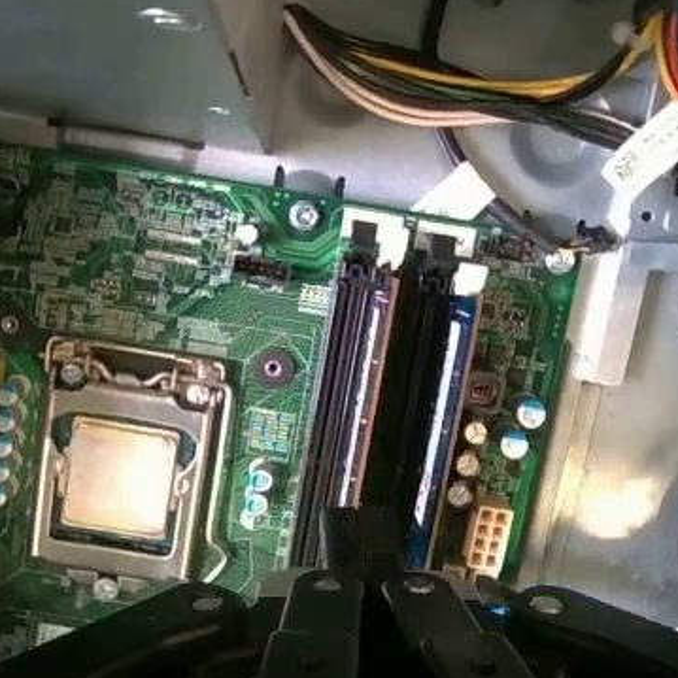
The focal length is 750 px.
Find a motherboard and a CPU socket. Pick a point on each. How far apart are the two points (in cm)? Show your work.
Motherboard: at (31, 389), depth ≈ 21.1 cm
CPU socket: at (136, 418), depth ≈ 20.8 cm
Difference across the image ≈ 3.1 cm
Depth difference = 21.1 - 20.8 = 0.3 cm
Straight-line distance = √(difference across the image² + depth difference²) = √(3.1² + 0.3²) = 3.1 cm
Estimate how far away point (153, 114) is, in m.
0.161
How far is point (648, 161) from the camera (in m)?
0.180
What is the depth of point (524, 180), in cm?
21.5
